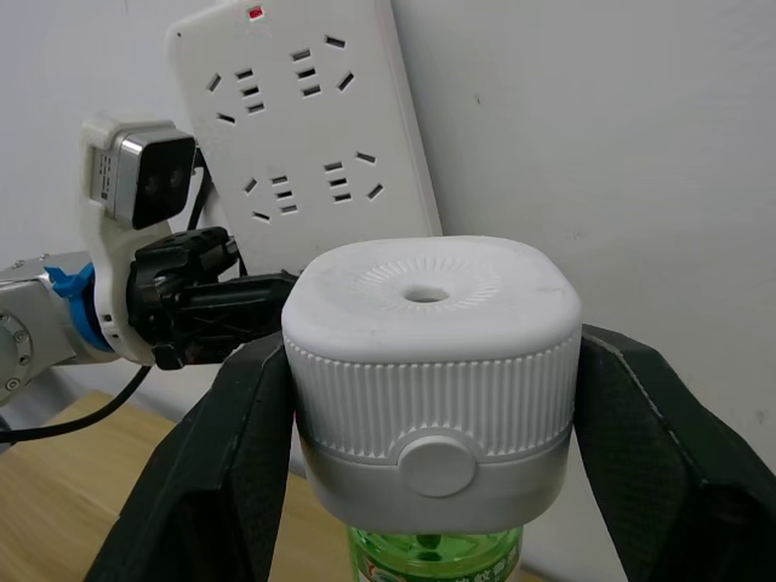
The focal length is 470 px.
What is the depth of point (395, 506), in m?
0.083
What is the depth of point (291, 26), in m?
0.182
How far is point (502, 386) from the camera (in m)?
0.076
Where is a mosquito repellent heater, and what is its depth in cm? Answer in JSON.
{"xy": [433, 364], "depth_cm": 7.4}
